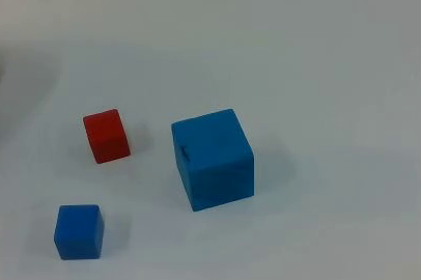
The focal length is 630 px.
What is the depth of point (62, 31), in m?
0.63
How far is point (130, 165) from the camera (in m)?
0.51
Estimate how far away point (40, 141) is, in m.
0.53
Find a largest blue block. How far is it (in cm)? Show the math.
Pixel: (212, 160)
Edge pixels: (204, 115), (226, 203)
Size in pixels = √((226 − 204)² + (203 − 115)²) = 91 px
Physical size ≈ 6.8 cm
Distance = focal length × physical size / size in pixels = 630 × 6.8 / 91 = 47.1 cm
